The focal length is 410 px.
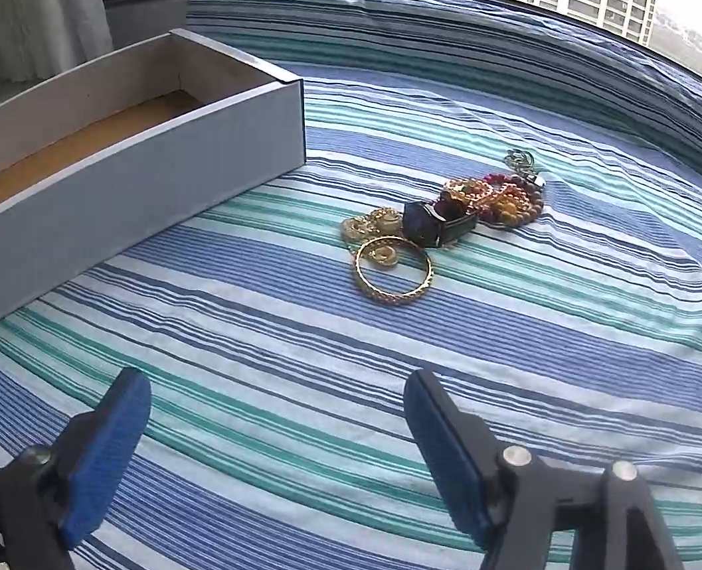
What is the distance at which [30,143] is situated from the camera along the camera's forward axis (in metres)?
0.42

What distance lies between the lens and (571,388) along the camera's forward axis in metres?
0.27

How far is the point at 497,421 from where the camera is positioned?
0.26m

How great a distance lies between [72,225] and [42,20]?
69.1cm

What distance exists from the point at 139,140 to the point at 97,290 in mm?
135

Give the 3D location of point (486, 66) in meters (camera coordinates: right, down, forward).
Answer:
(0.230, -0.336, 0.558)

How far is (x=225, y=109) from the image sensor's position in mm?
312

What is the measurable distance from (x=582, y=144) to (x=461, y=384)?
43.0 cm

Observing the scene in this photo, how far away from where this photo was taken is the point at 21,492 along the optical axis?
0.05m

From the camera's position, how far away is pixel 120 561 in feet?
0.58

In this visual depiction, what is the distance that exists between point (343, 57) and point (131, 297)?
1.717ft

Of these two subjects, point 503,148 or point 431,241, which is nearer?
point 431,241

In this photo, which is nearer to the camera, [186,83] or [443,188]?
[443,188]

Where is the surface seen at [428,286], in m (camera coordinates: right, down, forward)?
(0.063, 0.002, 0.328)

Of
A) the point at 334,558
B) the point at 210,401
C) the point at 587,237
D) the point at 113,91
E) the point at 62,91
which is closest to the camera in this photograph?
the point at 334,558

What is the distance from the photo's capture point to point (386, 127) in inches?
18.89

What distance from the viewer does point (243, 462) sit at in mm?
231
